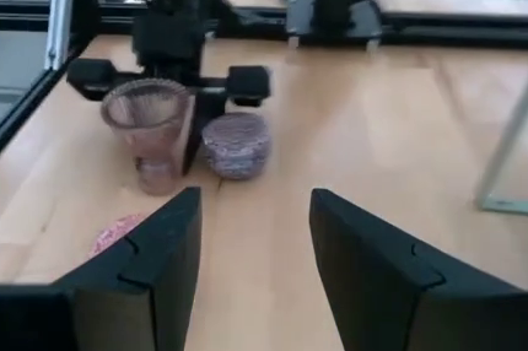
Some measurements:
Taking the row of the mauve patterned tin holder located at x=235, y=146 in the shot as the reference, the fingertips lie below it.
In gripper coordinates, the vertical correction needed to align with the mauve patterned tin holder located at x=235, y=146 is 73 mm down.
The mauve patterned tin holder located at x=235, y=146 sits 347 mm from the camera.
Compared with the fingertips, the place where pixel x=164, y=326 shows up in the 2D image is lower.
